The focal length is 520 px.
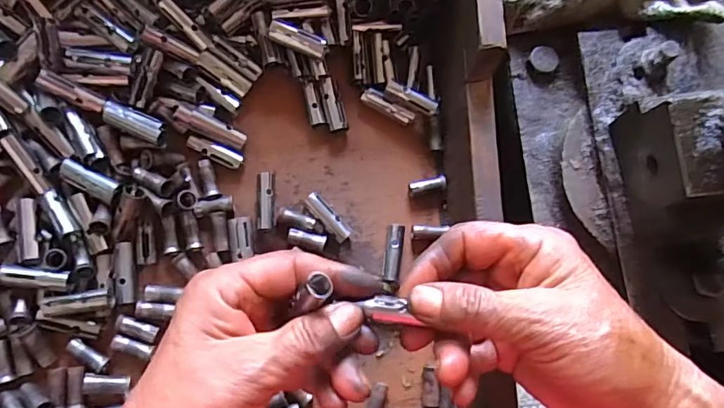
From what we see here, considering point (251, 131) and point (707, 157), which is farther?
point (251, 131)

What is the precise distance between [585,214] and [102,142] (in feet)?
0.97

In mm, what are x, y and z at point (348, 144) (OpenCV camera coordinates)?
(-9, -41, 358)

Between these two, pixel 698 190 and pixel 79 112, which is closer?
pixel 698 190

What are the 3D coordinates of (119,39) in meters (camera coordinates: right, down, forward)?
(-0.146, -0.099, 0.309)

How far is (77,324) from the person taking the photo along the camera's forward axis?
300 mm

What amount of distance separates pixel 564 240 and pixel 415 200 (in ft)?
0.41

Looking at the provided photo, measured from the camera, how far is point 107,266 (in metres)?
0.31

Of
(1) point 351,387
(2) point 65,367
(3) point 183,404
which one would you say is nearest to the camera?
(3) point 183,404

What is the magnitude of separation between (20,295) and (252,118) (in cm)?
17.2

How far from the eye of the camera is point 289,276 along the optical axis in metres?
0.24

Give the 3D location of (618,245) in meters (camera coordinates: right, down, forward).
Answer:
(0.153, 0.025, 0.309)

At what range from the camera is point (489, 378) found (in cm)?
29.8

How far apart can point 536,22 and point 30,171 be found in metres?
0.33

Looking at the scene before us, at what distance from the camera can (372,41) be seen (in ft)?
1.18

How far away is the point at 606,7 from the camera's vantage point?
327mm

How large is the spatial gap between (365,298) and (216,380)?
0.08m

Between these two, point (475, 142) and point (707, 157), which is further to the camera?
point (475, 142)

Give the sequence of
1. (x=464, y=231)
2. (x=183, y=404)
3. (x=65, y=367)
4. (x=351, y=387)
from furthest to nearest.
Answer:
(x=65, y=367), (x=464, y=231), (x=351, y=387), (x=183, y=404)

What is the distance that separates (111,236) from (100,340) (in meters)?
0.06

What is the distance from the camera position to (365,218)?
350mm

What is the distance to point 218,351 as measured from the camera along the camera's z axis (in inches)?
8.33

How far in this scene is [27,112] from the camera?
30.1 centimetres
